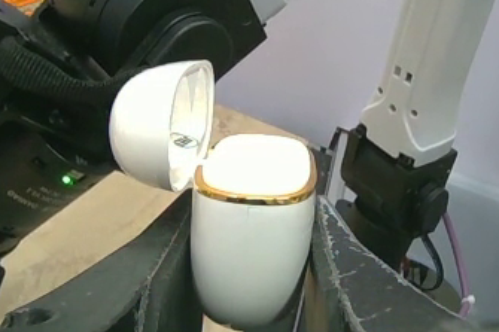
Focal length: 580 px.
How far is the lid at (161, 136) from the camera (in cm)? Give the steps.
Physical size ≈ 2.6 cm
Edge pixels: (161, 66), (161, 188)
Size in the image = 188 - 66 = 122 px
Distance = focal length * physical size / size in the image = 580 * 2.6 / 122 = 12.4 cm
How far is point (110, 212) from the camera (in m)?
0.505
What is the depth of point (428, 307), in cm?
7.9
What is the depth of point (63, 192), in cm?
23.3
